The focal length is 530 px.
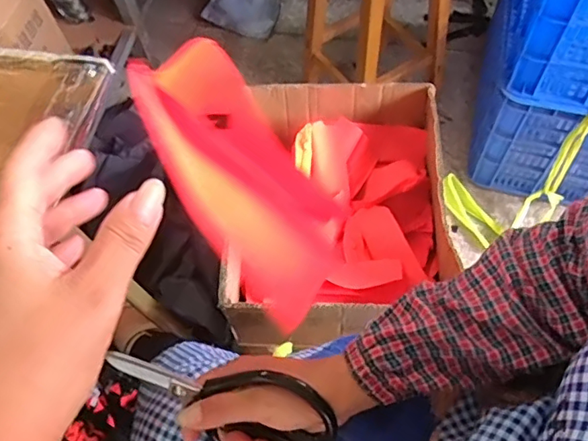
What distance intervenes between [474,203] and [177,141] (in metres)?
0.947

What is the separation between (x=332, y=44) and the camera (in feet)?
4.954

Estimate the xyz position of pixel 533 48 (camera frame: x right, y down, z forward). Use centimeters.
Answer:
(40.7, -29.1, 88.6)

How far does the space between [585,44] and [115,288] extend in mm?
895

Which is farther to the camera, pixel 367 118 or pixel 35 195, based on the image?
pixel 367 118

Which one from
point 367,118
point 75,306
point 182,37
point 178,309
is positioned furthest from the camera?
point 182,37

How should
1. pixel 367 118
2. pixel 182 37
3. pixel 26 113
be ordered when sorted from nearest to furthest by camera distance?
pixel 26 113
pixel 367 118
pixel 182 37

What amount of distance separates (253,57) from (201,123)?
46.91 inches

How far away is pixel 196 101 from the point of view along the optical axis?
0.388 m

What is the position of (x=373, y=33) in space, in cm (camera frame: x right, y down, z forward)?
(16.7, -39.1, 109.8)

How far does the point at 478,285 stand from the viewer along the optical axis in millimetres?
388

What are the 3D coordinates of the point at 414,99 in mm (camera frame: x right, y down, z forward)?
(197, -199, 860)

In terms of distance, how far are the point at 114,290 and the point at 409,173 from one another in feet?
2.287

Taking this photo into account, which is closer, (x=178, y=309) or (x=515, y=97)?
(x=178, y=309)

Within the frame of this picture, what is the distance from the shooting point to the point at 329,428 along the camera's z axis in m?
0.385

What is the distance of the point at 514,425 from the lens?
364 millimetres

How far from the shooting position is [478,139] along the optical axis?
3.787 feet

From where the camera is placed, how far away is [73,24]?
1.275 m

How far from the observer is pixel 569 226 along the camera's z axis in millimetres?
365

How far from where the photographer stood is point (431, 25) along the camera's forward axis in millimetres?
1278

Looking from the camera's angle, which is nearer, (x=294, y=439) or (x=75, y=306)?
(x=75, y=306)

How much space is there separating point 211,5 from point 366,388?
1.408 metres

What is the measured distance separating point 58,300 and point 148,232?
0.050 m
